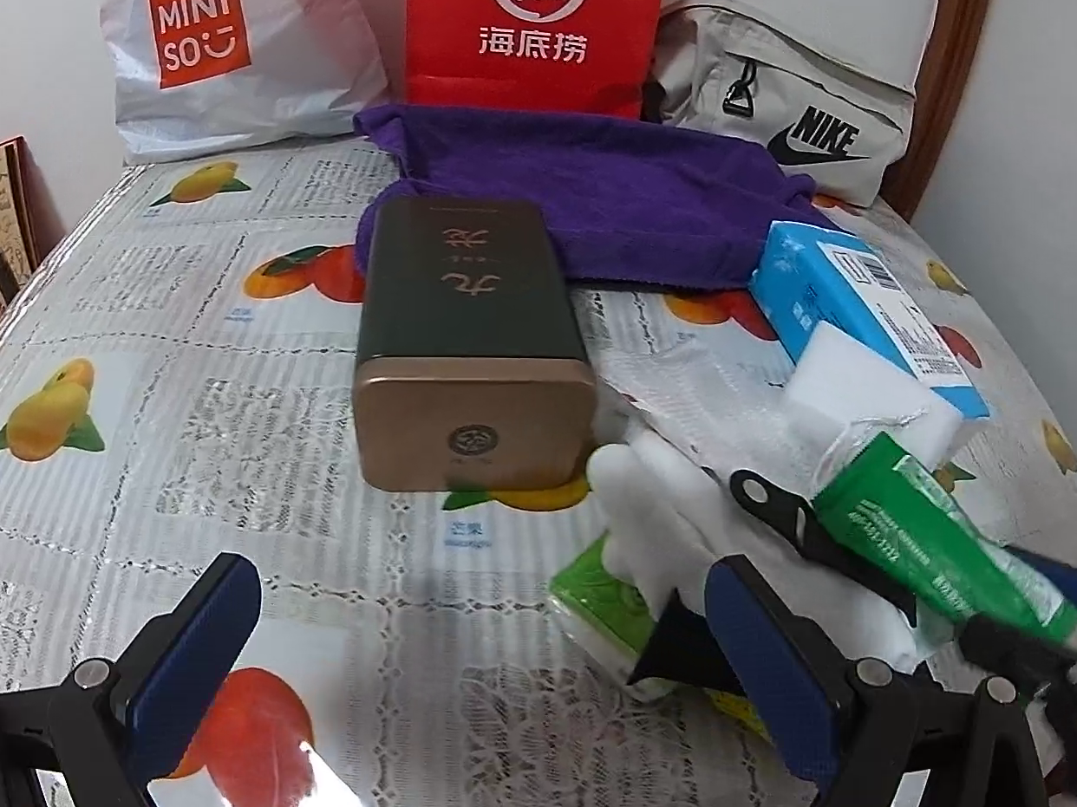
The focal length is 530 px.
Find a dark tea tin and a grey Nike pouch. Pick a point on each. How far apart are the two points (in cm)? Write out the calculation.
Dark tea tin: at (467, 343), depth ≈ 17.1 cm
Grey Nike pouch: at (788, 109), depth ≈ 40.8 cm
Gap across the image ≈ 41.7 cm
Depth gap = 40.8 - 17.1 = 23.7 cm
Total distance = √(gap across the image² + depth gap²) = √(41.7² + 23.7²) = 48.0 cm
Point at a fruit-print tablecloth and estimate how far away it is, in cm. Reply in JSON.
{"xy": [86, 465], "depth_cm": 18.9}
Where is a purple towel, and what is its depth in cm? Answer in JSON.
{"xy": [597, 196], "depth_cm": 37.2}
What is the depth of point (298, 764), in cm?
13.0
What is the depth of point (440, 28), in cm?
38.2
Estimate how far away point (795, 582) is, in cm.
14.1
